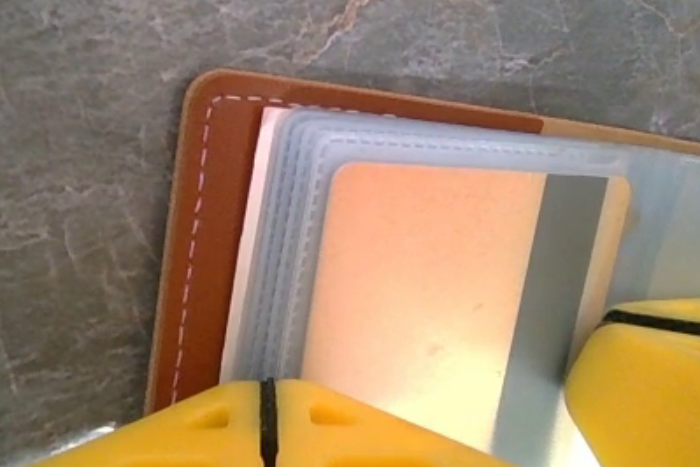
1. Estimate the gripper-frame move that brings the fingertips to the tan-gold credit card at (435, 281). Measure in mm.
Right 24 millimetres; up 13 millimetres; forward 14 millimetres.
